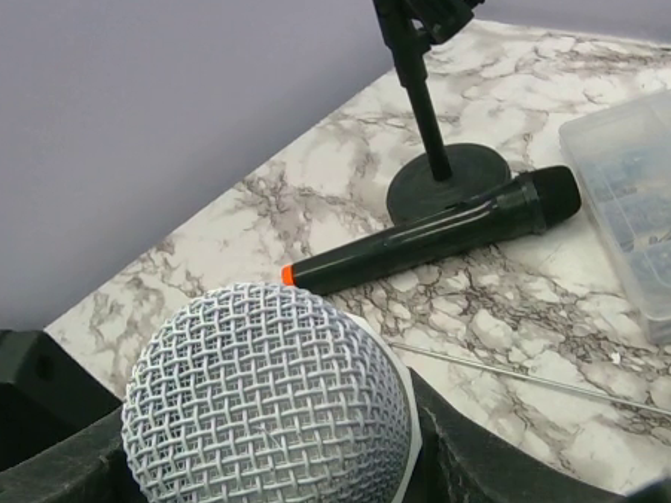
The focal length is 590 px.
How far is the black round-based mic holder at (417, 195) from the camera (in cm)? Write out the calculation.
True span ≈ 10.7 cm
Opposite edges: (387, 201), (499, 154)
Apparent span = sqrt((499 - 387)^2 + (201 - 154)^2) = 121 px
Depth = focal length * true span / apparent span = 590 * 10.7 / 121 = 52.2 cm
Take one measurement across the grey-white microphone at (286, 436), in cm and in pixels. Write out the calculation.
True span ≈ 4.9 cm
Opposite edges: (140, 355), (400, 500)
Apparent span = sqrt((400 - 140)^2 + (500 - 355)^2) = 298 px
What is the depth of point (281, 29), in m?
0.68
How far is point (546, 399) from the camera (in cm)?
36.8
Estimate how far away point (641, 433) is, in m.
0.33
